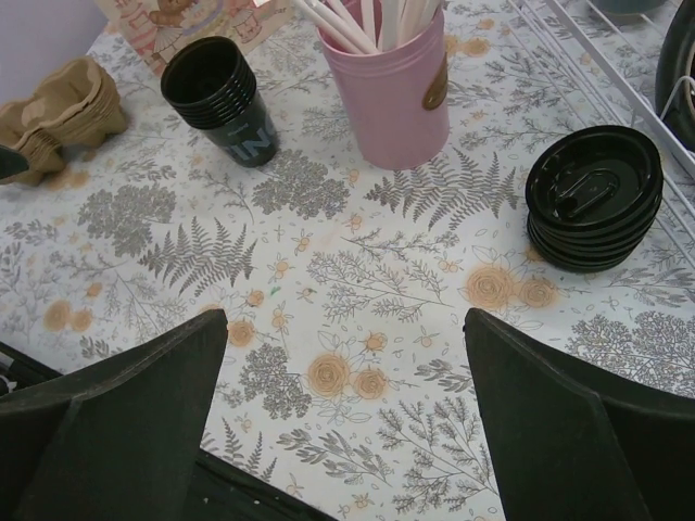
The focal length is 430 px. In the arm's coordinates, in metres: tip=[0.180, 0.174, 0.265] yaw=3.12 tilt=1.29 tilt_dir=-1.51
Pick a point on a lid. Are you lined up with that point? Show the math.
Lid: at (594, 178)
Spot straight below the gripper: (423, 397)
Offset right in the picture ≈ 0.150 m
Offset up in the picture ≈ 0.150 m
Picture right, in the arm's axes = (cos(yaw), sin(yaw)) = (cos(3.12), sin(3.12)) = (-1.000, 0.022)
Picture up, in the arm's axes = (-sin(yaw), cos(yaw)) = (-0.022, -1.000)
Move = offset right × picture right + offset up × picture up = 0.150 × (-1.000, 0.022) + 0.150 × (-0.022, -1.000) = (-0.153, -0.147) m
Target = tip + move = (0.180, 0.174) + (-0.153, -0.147) = (0.027, 0.027) m
Distance to move = √((-0.153)² + (-0.147)²) = 0.212 m
Lined up (within 0.02 m)? 0.212 ≥ 0.02, so no
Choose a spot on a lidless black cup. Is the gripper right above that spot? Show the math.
Lidless black cup: at (209, 80)
Spot straight below the gripper: (423, 397)
Offset right in the picture ≈ -0.202 m
Offset up in the picture ≈ 0.330 m
Picture right, in the arm's axes = (cos(yaw), sin(yaw)) = (cos(3.12), sin(3.12)) = (-1.000, 0.022)
Picture up, in the arm's axes = (-sin(yaw), cos(yaw)) = (-0.022, -1.000)
Move = offset right × picture right + offset up × picture up = -0.202 × (-1.000, 0.022) + 0.330 × (-0.022, -1.000) = (0.195, -0.334) m
Target = tip + move = (0.180, 0.174) + (0.195, -0.334) = (0.375, -0.160) m
Distance to move = √(0.195² + (-0.334)²) = 0.387 m
Lined up (within 0.02 m)? 0.387 ≥ 0.02, so no
